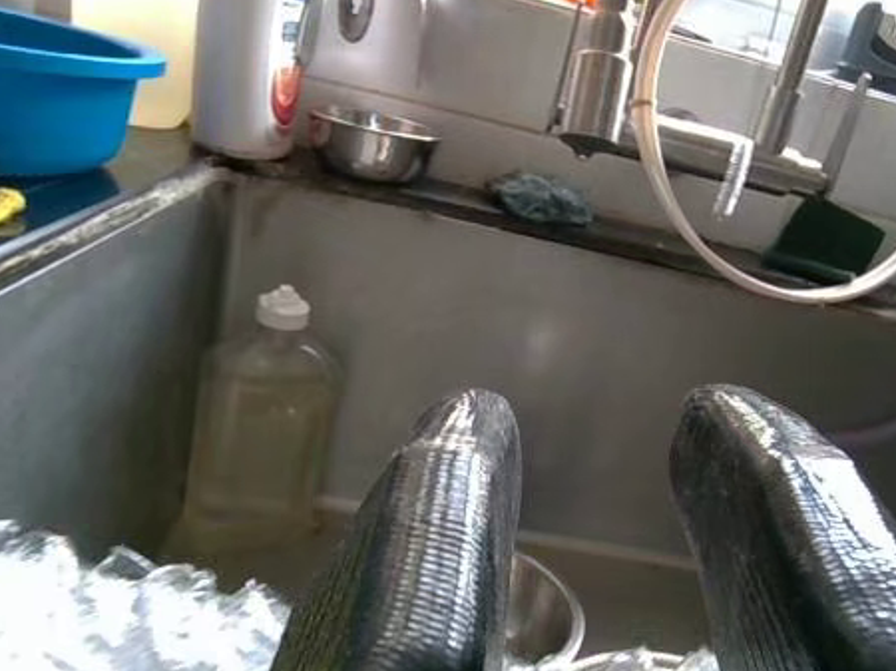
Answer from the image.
Depth reading at the bottle?
[A] 75.6cm [B] 47.7cm
Answer: [B] 47.7cm
Is the small bowl more than 4cm wide, edge to edge?
[A] No [B] Yes
Answer: [B] Yes
